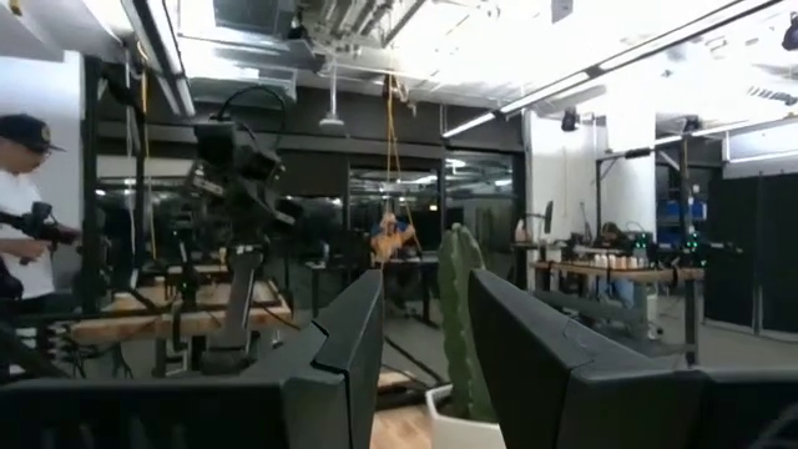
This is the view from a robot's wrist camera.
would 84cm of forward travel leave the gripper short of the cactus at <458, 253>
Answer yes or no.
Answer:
No.
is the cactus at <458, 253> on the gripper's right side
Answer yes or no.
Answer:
Yes.
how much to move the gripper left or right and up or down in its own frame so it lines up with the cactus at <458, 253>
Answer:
Right: 6.4cm, down: 15.6cm.
